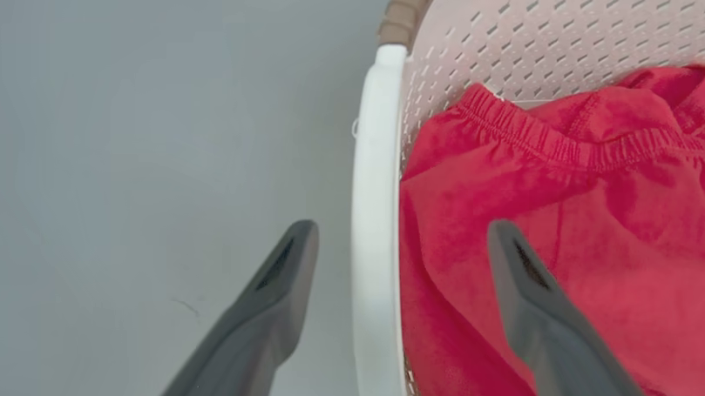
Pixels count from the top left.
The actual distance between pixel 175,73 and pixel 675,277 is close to 26.6 centimeters.
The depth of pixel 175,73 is 25.4 centimeters.
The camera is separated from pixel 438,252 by 17.6 centimeters.
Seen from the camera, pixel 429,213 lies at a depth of 18.2 centimeters.
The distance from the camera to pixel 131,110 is 25.1 centimeters.
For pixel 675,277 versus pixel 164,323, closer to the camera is pixel 675,277.
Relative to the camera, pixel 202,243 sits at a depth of 24.2 centimeters.
